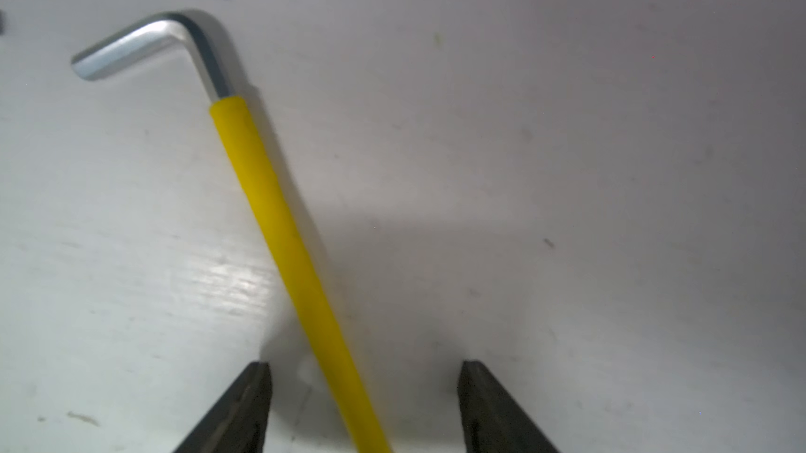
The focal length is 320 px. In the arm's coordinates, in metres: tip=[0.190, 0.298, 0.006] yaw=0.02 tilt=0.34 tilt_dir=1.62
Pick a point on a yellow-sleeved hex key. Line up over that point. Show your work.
Yellow-sleeved hex key: at (276, 221)
Going straight down, the gripper lands at: (358, 379)
Error right in the picture ≈ -0.023 m
Error up in the picture ≈ 0.045 m
Picture right, in the arm's axes = (cos(yaw), sin(yaw)) = (cos(0.02), sin(0.02)) = (1.000, 0.020)
Picture up, in the arm's axes = (-sin(yaw), cos(yaw)) = (-0.020, 1.000)
Move = error right · picture right + error up · picture up = -0.023 · (1.000, 0.020) + 0.045 · (-0.020, 1.000) = (-0.024, 0.045) m
Goal = tip + move = (0.190, 0.298) + (-0.024, 0.045) = (0.166, 0.343) m
Length of the move = √((-0.024)² + 0.045²) = 0.051 m
Lined up already (within 0.02 m)? 0.051 ≥ 0.02, so no
